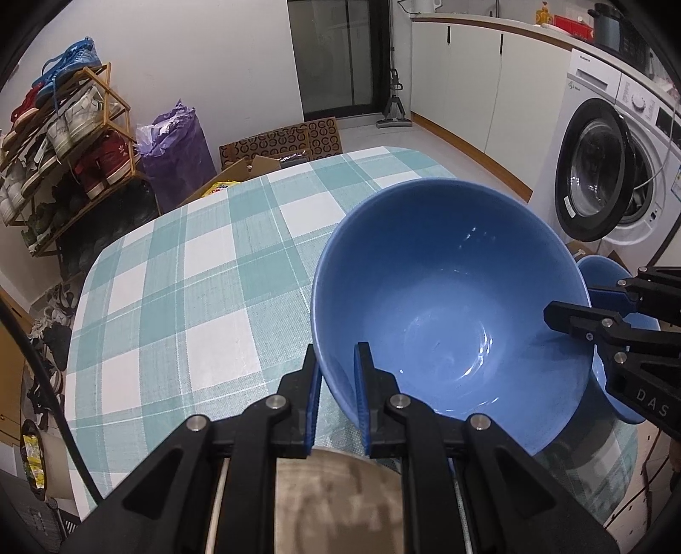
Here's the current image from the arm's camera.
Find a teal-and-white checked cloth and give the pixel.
(x=183, y=298)
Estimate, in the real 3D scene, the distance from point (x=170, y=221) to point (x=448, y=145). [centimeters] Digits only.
165.0
